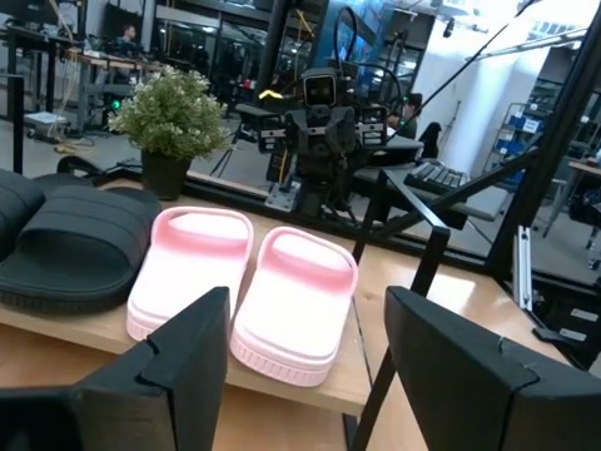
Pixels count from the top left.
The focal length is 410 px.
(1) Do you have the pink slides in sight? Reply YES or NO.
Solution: YES
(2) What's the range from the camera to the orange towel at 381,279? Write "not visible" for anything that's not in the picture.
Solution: not visible
